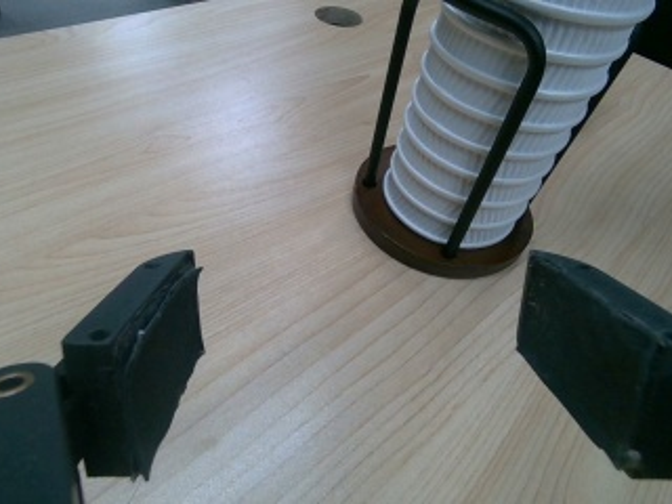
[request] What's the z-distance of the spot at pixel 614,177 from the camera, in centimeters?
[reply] Roughly 34.3 cm.
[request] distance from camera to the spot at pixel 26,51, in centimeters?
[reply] Somewhere near 33.4 cm.
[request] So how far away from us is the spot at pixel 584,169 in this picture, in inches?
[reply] 13.5 in, roughly.
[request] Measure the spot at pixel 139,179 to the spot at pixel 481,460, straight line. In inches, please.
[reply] Somewhere around 9.0 in.
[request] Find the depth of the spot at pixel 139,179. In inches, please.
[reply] The camera is 10.3 in from the spot at pixel 139,179.
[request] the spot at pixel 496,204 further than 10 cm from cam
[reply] Yes
